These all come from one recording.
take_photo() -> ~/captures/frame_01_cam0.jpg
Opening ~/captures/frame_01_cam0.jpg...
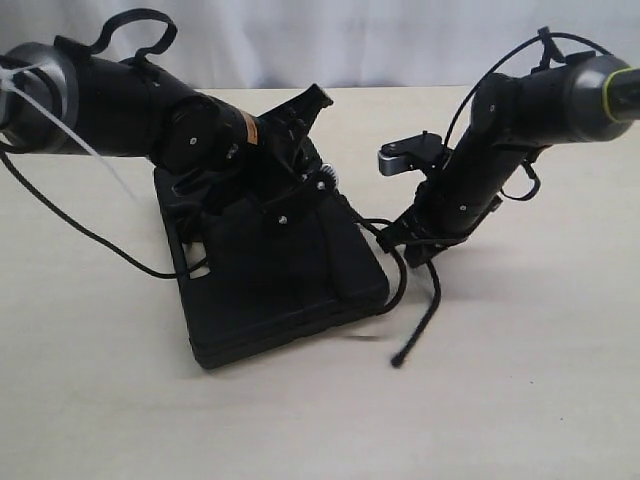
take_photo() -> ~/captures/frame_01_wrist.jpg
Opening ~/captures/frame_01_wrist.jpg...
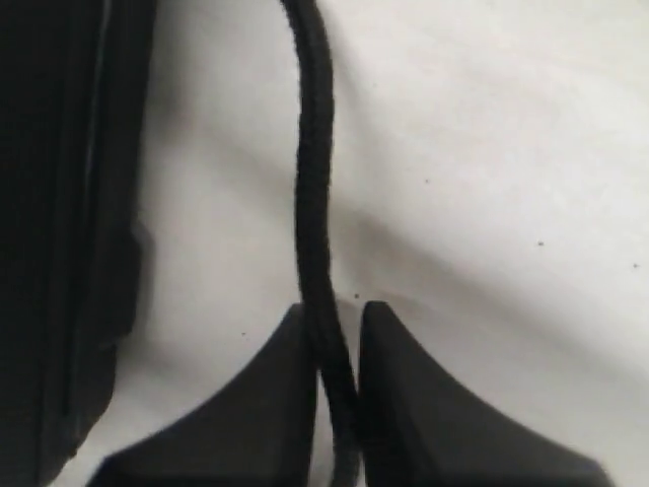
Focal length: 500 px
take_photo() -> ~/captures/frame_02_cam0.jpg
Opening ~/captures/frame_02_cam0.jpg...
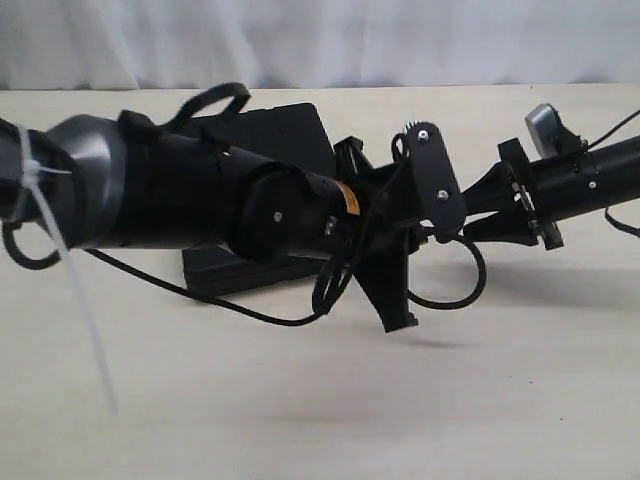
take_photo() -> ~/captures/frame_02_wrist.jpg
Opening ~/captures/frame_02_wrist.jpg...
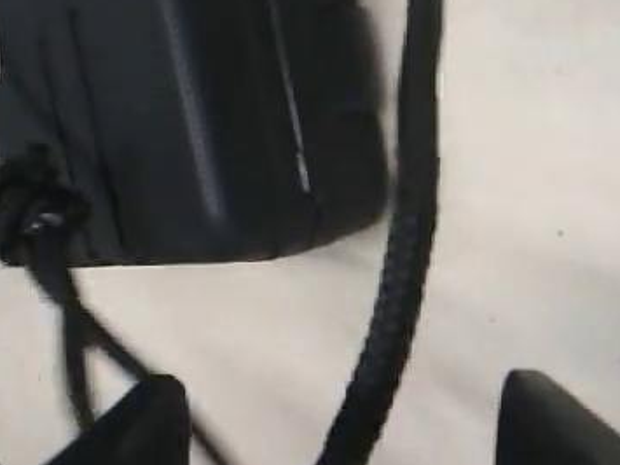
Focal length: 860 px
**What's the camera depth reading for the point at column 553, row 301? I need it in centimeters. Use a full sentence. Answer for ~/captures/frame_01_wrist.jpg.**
Relative to the camera, the point at column 553, row 301 sits at a depth of 12.7 centimeters.

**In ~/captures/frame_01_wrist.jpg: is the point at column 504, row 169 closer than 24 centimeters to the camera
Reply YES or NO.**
YES

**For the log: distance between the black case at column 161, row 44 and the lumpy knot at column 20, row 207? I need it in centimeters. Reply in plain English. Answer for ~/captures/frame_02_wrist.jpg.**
Straight-line distance, the black case at column 161, row 44 to the lumpy knot at column 20, row 207: 11.6 centimeters.

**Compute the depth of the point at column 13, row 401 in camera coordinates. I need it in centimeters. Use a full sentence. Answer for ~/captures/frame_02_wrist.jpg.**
The camera sees the point at column 13, row 401 at a depth of 70.9 centimeters.

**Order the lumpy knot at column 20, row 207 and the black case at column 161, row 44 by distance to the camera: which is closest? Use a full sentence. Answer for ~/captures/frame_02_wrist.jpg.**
Between the lumpy knot at column 20, row 207 and the black case at column 161, row 44, the one closer to the camera is the black case.

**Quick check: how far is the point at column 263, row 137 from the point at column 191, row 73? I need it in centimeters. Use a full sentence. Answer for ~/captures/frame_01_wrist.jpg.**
The segment joining the point at column 263, row 137 and the point at column 191, row 73 has a length of 2.5 centimeters.

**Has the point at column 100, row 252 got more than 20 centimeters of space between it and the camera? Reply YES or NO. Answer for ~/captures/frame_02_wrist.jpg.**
YES

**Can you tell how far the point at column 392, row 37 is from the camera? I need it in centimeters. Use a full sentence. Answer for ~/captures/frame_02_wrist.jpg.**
From where the picture was taken, the point at column 392, row 37 is about 23.4 centimeters away.

